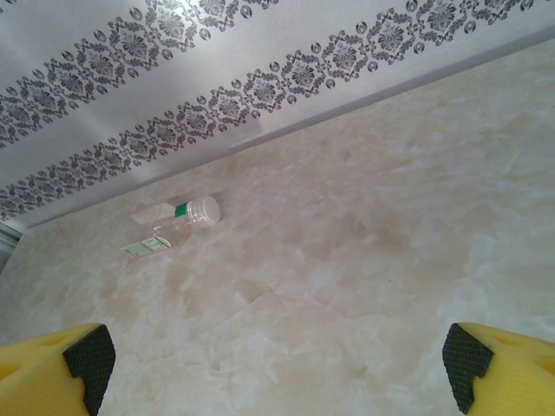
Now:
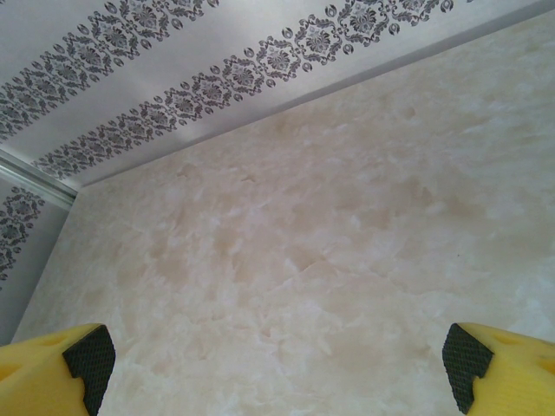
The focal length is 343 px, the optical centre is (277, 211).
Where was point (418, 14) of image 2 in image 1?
[349, 72]
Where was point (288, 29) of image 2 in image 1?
[237, 80]
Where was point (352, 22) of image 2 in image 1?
[294, 77]
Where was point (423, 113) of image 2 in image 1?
[357, 155]
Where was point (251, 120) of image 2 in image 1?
[205, 162]
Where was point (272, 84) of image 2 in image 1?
[224, 129]
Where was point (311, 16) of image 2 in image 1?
[257, 70]
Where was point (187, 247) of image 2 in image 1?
[138, 285]
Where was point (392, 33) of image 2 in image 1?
[329, 87]
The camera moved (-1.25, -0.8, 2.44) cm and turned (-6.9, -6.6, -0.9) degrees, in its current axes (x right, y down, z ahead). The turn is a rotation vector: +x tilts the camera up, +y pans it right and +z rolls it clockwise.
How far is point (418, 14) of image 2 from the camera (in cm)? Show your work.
In image 1: (349, 72)
Lens distortion: small
With the camera's turn undone = (349, 72) rotated by (6.9, 6.6, 0.9) degrees = (400, 17)
Shift in x = 400 - 418 = -18 px
Pixels from centre = 400 - 277 = 123 px
Depth = (focal length * move right - pixels from centre * move ahead) / shift = (343 * (-1.25) - 123 * 2.44) / (-18) = (-428.75 - 300.12) / (-18) = -728.87 / (-18) = 40.5 cm
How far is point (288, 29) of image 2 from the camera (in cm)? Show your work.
In image 1: (237, 80)
Lens distortion: small
With the camera's turn undone = (237, 80) rotated by (6.9, 6.6, 0.9) degrees = (278, 31)
Shift in x = 278 - 288 = -10 px
Pixels from centre = 278 - 277 = 1 px
Depth = (focal length * move right - pixels from centre * move ahead) / shift = (343 * (-1.25) - 1 * 2.44) / (-10) = (-428.75 - 2.44) / (-10) = -431.19 / (-10) = 43.1 cm
